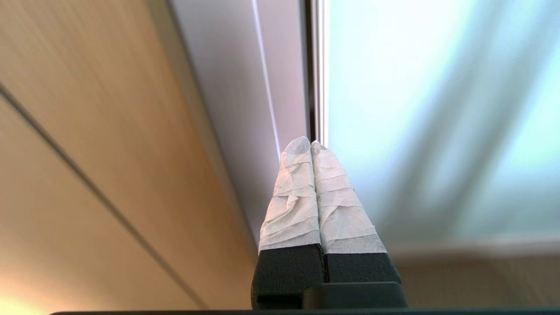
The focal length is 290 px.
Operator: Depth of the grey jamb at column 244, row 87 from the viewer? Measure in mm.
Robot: It's 368mm away.
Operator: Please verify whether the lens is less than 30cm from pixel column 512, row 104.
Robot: no
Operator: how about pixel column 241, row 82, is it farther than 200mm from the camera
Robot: yes
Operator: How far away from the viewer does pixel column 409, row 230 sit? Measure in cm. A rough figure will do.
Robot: Approximately 75cm.
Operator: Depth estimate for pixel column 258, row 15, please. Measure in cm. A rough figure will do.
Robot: 32cm or so.
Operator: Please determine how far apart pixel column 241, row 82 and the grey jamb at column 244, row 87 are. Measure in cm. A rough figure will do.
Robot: About 1cm, straight-line.
